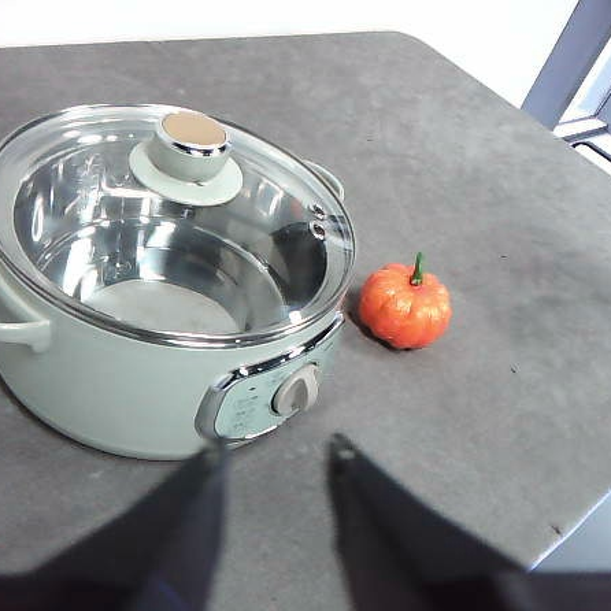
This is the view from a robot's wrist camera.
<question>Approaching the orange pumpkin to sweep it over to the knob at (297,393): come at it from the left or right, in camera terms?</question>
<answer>Right</answer>
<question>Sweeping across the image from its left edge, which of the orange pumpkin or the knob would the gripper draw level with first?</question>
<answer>The knob</answer>
